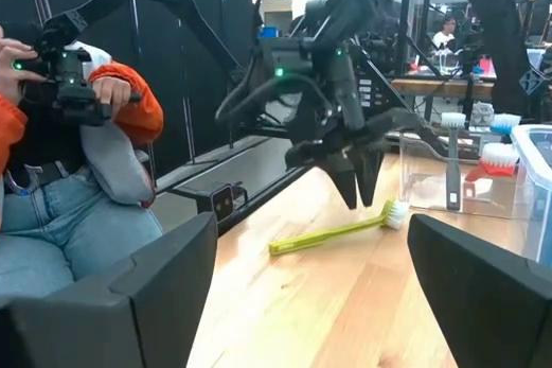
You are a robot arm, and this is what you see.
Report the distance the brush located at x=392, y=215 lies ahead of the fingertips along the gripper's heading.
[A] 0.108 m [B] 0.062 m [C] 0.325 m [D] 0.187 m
C
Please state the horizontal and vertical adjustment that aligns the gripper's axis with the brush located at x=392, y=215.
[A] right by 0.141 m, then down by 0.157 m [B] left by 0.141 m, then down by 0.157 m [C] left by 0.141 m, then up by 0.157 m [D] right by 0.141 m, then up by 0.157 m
A
